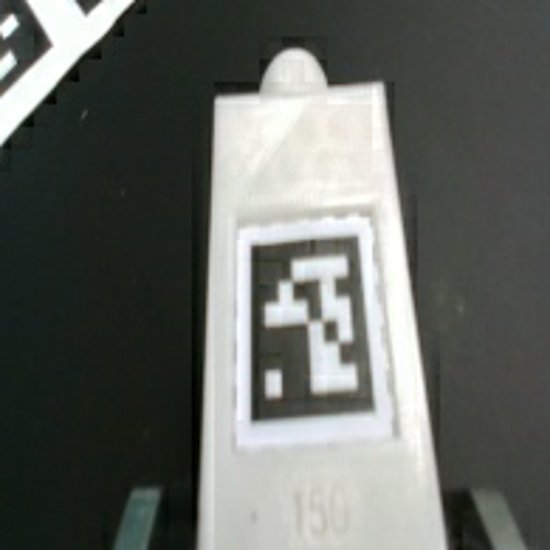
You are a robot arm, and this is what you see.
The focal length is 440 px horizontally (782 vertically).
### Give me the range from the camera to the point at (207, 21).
15.7cm

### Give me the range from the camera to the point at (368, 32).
14.6cm

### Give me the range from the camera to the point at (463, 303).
11.0cm

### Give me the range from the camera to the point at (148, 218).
13.1cm

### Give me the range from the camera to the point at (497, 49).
13.6cm

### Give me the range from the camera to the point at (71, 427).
11.3cm

